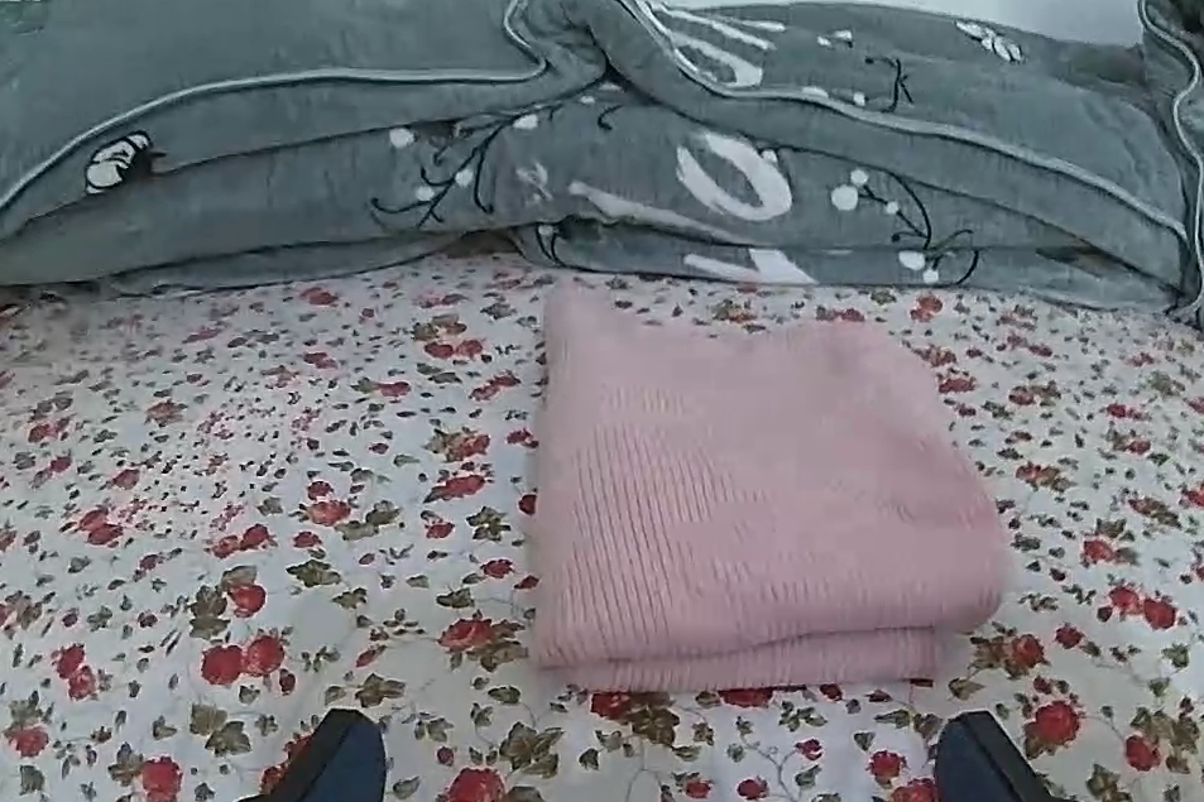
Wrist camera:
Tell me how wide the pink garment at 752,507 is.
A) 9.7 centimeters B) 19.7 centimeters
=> B)
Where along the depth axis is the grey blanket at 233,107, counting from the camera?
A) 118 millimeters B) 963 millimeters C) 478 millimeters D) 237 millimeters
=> C)
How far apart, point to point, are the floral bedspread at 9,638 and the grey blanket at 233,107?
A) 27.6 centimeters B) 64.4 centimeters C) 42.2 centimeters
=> C)
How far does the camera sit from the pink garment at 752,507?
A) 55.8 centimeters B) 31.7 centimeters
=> B)
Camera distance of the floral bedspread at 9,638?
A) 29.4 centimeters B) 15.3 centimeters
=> A)
